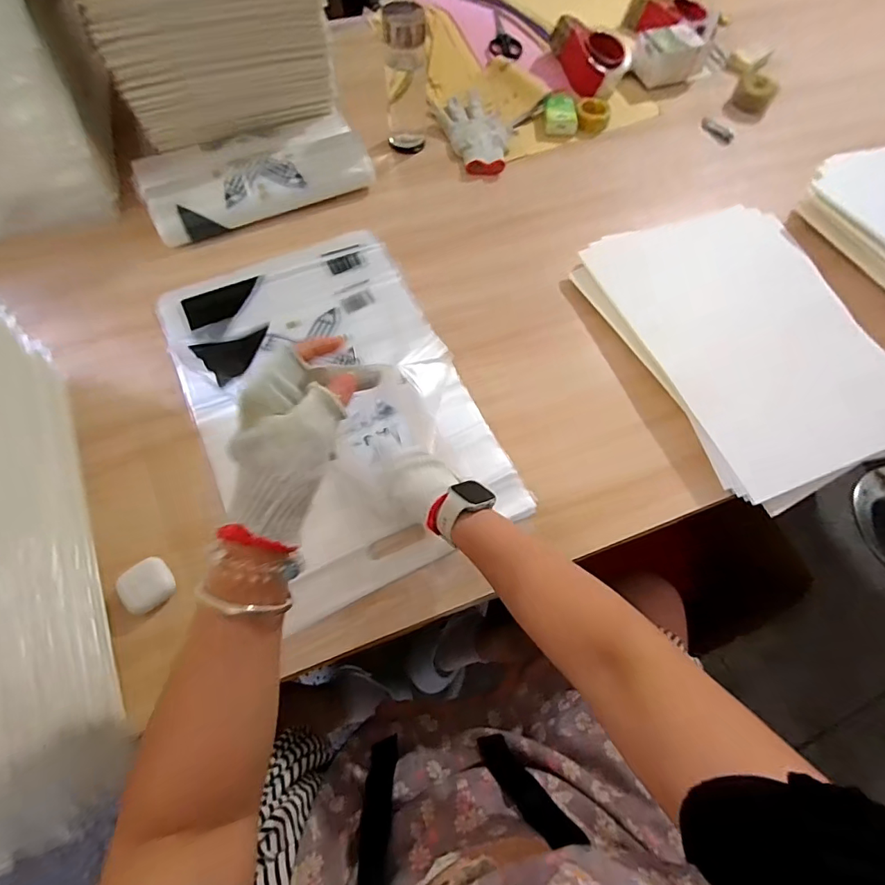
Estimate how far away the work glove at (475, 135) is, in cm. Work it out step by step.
Edge pixels: (456, 97), (495, 176)
Actual size ≈ 15.7 cm
Size in the image = √((495 - 456)² + (176 - 97)²) = 88 px
Focal length ≈ 470 px
Distance = focal length × actual size / size in the image = 470 × 15.7 / 88 = 83.9 cm
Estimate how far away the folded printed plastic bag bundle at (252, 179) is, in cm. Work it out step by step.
Edge pixels: (145, 208), (368, 154)
Actual size ≈ 36.7 cm
Size in the image = √((368 - 145)² + (208 - 154)²) = 229 px
Distance = focal length × actual size / size in the image = 470 × 36.7 / 229 = 75.3 cm
